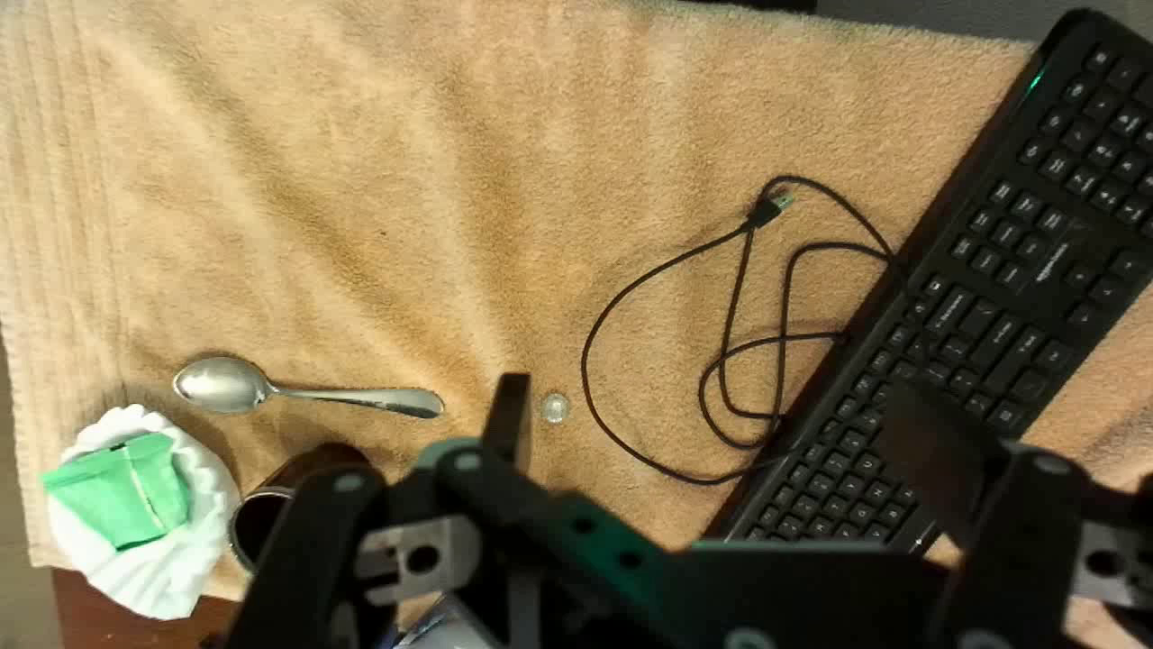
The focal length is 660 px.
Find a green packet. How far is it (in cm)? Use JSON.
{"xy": [118, 485], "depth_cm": 49.7}
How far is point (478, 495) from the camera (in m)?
0.10
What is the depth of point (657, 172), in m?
0.42
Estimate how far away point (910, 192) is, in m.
0.41
